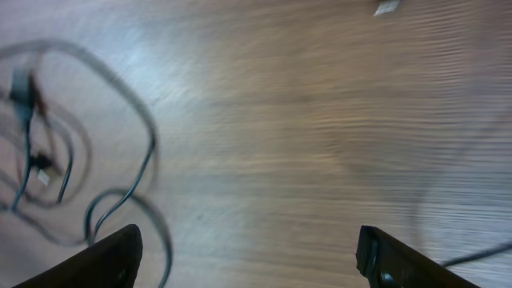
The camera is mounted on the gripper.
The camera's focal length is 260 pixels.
- For alignment with the coil at (70, 164), what lateral step should the arm take? In cm, please.
= 17.2 left
- How far should I advance the hand so its fingertips are level with the coil at (70, 164)? In cm, please.
= 13.7
